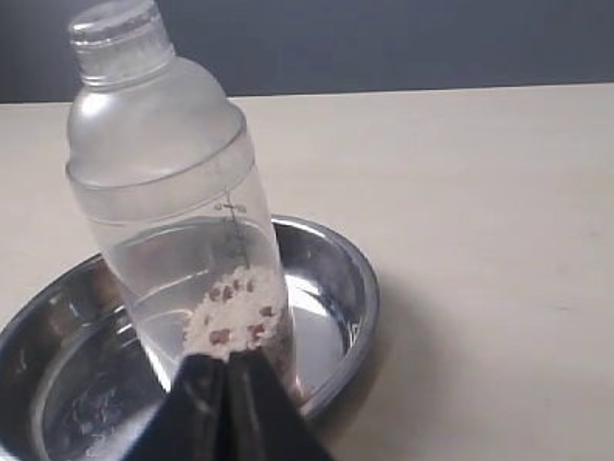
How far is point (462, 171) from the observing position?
478mm

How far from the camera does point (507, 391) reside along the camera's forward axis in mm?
312

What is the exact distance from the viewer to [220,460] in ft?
0.295

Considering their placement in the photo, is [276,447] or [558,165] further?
[558,165]

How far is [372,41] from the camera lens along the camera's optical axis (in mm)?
801

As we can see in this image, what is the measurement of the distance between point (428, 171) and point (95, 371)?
0.241 meters

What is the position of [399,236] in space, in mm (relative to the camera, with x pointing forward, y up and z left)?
(427, -3, -50)

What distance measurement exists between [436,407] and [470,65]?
52.7cm

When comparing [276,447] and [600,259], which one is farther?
[600,259]

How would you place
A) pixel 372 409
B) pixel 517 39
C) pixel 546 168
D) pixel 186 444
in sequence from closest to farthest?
pixel 186 444 < pixel 372 409 < pixel 546 168 < pixel 517 39

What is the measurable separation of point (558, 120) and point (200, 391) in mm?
458

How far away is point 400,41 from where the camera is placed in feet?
2.584

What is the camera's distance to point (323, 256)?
0.369m

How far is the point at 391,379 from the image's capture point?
0.331 metres

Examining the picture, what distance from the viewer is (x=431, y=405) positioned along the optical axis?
1.028 feet

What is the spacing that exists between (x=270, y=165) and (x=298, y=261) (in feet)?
0.559

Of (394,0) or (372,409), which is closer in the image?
(372,409)

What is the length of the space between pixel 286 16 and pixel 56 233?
1.363 feet

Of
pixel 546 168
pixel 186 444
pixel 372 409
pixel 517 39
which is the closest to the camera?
pixel 186 444

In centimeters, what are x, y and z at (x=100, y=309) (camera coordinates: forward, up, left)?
(38.7, -4.1, 10.6)

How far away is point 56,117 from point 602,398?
63.0 centimetres

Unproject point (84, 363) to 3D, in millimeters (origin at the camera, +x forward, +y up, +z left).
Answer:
(366, -65, 108)

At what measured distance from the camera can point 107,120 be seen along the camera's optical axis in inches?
9.90
